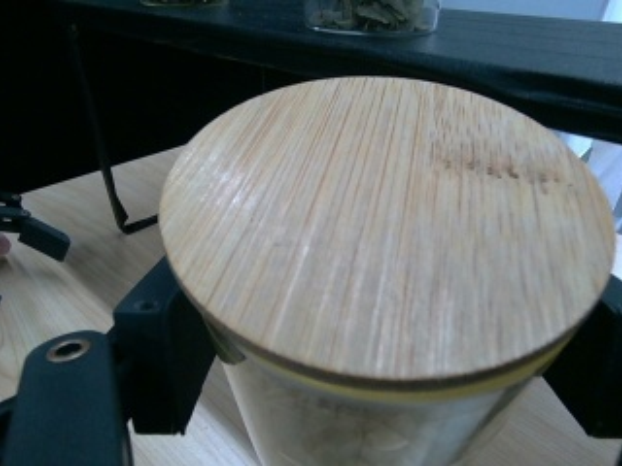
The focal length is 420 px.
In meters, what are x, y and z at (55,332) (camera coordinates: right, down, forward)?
(-0.196, 0.077, 0.330)

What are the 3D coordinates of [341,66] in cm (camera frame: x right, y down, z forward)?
(1.2, -6.8, 17.2)

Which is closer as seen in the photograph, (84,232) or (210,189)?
(210,189)

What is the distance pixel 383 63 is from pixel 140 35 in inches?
7.24

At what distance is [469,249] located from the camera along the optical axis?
0.05m

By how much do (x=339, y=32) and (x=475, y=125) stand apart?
0.14 meters

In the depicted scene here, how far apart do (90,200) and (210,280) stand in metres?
0.53

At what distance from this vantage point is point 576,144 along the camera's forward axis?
1.87m

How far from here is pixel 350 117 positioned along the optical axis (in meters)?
0.07

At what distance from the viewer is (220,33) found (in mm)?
215

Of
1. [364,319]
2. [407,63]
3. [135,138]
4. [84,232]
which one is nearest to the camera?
[364,319]

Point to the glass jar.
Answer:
(385,292)

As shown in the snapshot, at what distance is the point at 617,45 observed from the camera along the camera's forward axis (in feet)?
0.57

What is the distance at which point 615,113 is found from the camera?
112 millimetres

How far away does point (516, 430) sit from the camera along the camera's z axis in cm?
25.4

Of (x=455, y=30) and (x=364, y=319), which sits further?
(x=455, y=30)

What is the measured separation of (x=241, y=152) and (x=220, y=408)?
0.817ft

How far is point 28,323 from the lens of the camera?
13.34 inches
